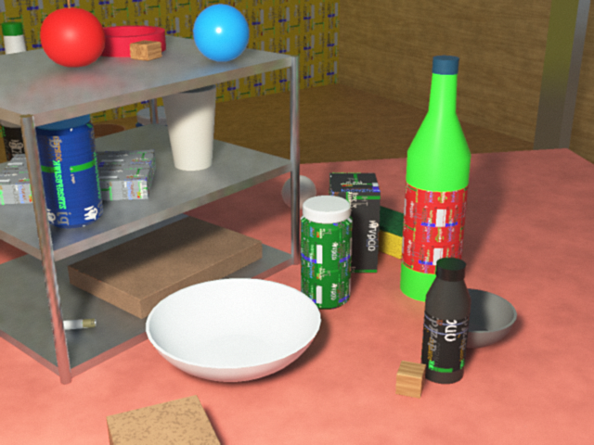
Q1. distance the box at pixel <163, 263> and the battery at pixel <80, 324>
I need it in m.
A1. 0.143 meters or so.

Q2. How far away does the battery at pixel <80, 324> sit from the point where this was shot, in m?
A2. Roughly 0.868 meters.

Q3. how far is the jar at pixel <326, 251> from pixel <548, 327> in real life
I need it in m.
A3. Best guess: 0.280 meters.

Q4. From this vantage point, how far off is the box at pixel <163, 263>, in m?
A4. Roughly 0.969 meters.

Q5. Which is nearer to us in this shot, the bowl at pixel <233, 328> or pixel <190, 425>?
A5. It's pixel <190, 425>.

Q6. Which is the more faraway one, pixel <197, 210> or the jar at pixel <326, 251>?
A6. It would be pixel <197, 210>.

